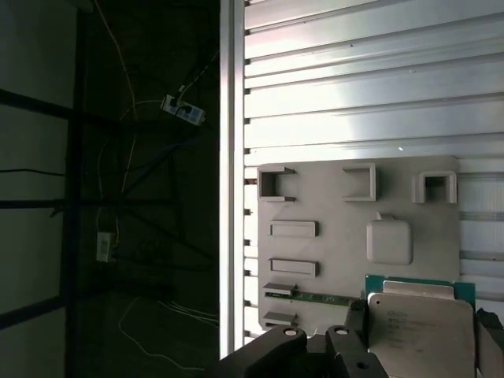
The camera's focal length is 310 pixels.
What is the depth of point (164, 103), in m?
1.376
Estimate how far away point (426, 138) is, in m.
0.283
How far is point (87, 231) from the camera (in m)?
1.604
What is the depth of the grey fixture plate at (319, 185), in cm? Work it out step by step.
True span ≈ 18.5 cm
Opposite edges: (259, 249), (458, 241)
Span in the image = √((458 - 259)² + (249 - 241)²) = 199 px
Depth = focal length × true span / span in the image = 310 × 18.5 / 199 = 28.8 cm
